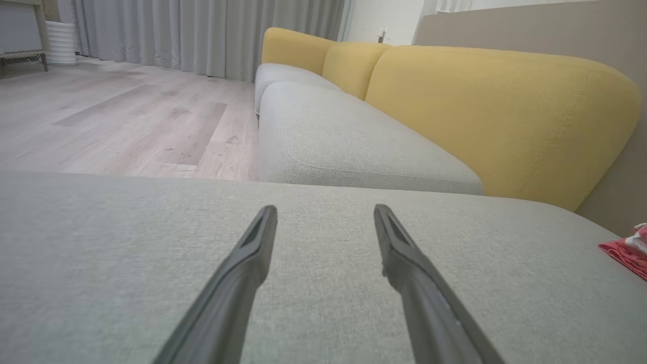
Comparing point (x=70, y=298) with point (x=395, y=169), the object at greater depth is point (x=395, y=169).
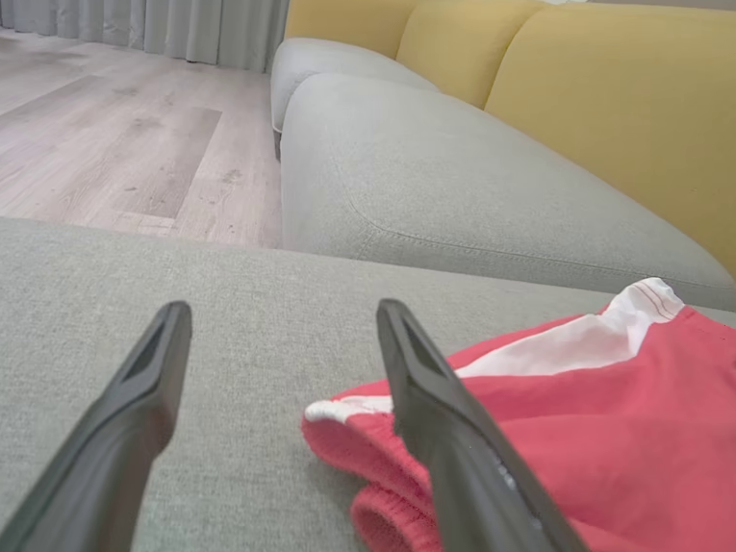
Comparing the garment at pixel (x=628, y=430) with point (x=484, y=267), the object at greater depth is point (x=484, y=267).
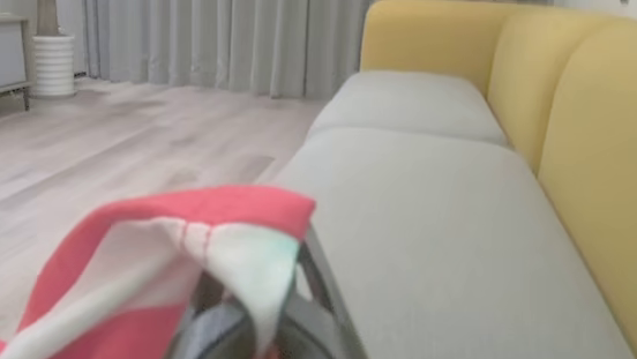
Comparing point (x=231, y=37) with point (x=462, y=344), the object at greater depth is point (x=231, y=37).
